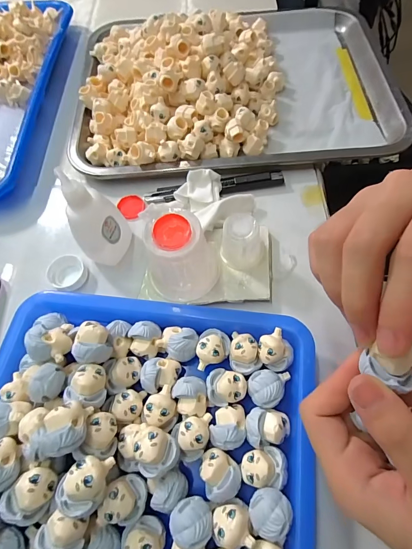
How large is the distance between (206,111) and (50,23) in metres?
0.271

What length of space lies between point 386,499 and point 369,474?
10 millimetres

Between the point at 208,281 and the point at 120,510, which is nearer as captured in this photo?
the point at 120,510

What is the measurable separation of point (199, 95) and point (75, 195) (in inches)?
6.55

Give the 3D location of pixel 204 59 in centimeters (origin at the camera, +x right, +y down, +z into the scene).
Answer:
(0.0, -22.1, 32.4)

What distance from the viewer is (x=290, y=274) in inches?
10.76

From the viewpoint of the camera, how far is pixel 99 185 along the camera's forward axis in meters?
0.324

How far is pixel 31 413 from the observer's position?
208mm

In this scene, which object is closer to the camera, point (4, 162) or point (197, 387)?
point (197, 387)

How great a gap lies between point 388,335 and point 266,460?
0.118 meters

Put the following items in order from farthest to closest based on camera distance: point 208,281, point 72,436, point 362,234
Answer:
1. point 208,281
2. point 72,436
3. point 362,234

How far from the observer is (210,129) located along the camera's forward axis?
31.2cm

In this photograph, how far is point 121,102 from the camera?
0.341 m

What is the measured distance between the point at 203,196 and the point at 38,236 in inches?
6.24

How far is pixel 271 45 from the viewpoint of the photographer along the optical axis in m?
0.384

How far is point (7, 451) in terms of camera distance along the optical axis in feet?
0.652

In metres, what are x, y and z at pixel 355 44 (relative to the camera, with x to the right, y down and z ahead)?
(0.191, -0.293, 0.384)

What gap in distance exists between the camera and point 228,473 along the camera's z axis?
0.198 meters

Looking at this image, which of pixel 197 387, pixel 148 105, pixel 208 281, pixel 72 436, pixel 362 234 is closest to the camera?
pixel 362 234

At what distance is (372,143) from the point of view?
320 mm

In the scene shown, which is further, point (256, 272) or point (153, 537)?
point (256, 272)

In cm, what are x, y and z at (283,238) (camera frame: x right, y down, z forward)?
(7.2, -3.4, 29.0)

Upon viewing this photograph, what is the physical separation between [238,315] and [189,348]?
4.2 centimetres
